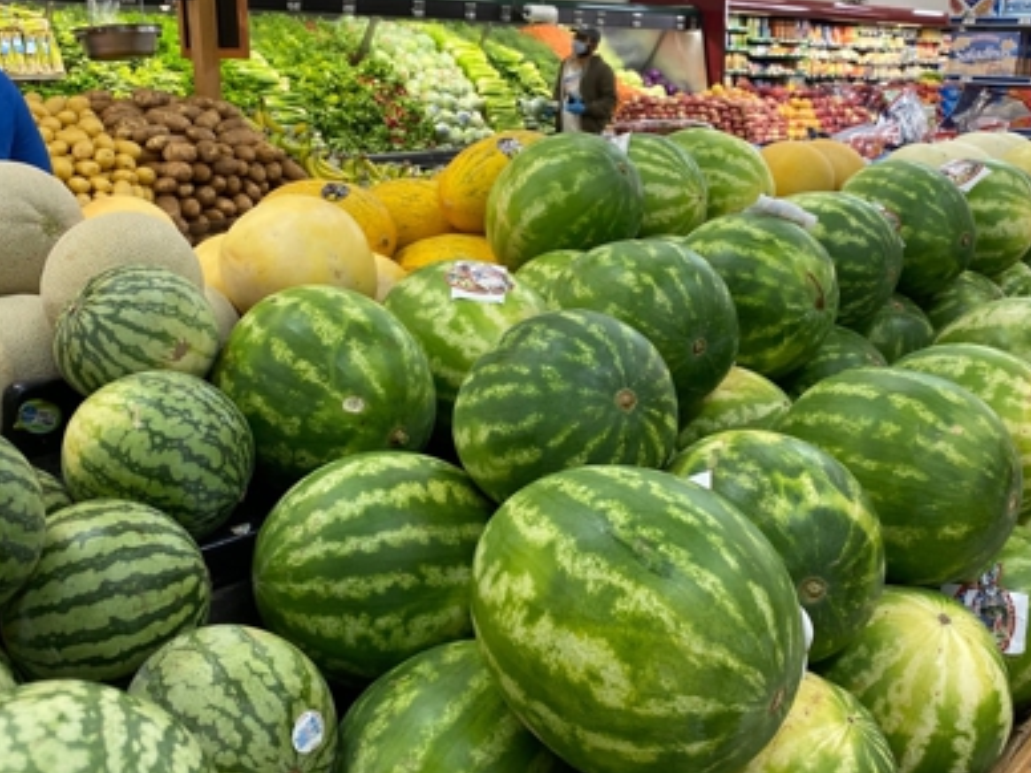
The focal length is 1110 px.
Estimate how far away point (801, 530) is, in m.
1.076
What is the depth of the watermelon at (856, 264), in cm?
183.6
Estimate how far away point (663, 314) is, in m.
1.401
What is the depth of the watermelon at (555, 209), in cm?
178.3
